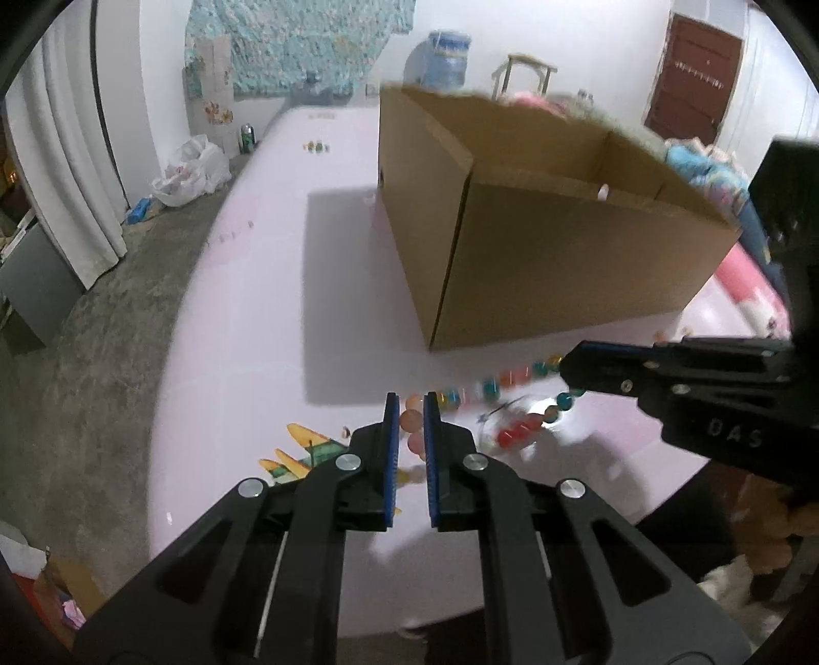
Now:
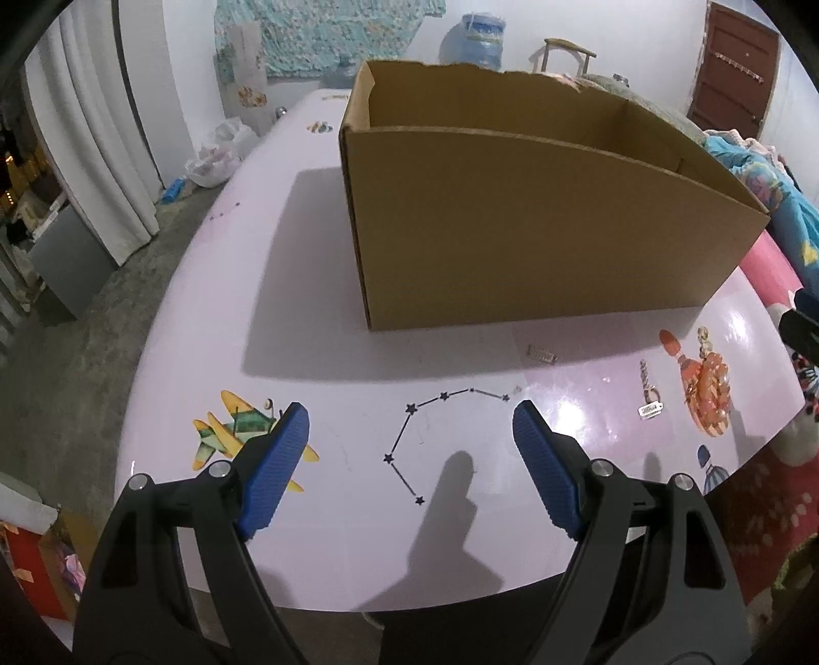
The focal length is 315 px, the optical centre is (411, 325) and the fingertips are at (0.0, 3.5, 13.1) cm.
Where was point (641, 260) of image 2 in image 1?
[645, 280]
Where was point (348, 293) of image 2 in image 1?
[399, 316]
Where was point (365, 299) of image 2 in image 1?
[432, 322]
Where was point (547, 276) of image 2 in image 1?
[581, 298]
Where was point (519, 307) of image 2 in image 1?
[555, 323]
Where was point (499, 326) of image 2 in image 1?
[538, 340]
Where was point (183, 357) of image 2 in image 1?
[228, 392]
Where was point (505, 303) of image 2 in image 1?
[547, 321]
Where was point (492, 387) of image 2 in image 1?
[542, 392]
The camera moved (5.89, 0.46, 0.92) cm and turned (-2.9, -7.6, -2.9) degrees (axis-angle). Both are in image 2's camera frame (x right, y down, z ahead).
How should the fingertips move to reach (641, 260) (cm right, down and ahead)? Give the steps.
Same point in image 1: (645, 280)
Lens distortion: too large to triangulate
Depth by eye: about 14.0 cm
Right of the camera: about 13.0 cm
Down from the camera: about -3.7 cm
From the fingertips = (right, down, depth) - fingertips = (13.0, -3.7, 14.0) - (0.0, 3.5, 13.1) = (13.0, -7.2, 0.9) cm
Between the fingers? no
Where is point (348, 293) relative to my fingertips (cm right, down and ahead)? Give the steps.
Same point in image 1: (399, 316)
Lens distortion: small
With the camera's turn undone = (399, 316) rotated by (2.9, 7.6, 2.9) degrees = (442, 300)
Disparity in x = 442 - 348 = 94 px
Pixels from centre = 442 - 411 = 31 px
Depth = (focal length * move right - pixels from centre * move ahead) / disparity = (315 * 5.89 - 31 * 0.92) / 94 = (1855.35 - 28.52) / 94 = 1826.83 / 94 = 19.4 cm
Right of the camera = (x - centre x) * depth / focal length = (348 - 411) * 19.4 / 315 = -3.9 cm
Down from the camera = (y - centre y) * depth / focal length = (293 - 325) * 19.4 / 315 = -2.0 cm
From the fingertips = (right, down, depth) - fingertips = (-3.9, -2.0, 19.4) - (0.0, 3.5, 13.1) = (-3.9, -5.5, 6.3) cm
Between the fingers? no
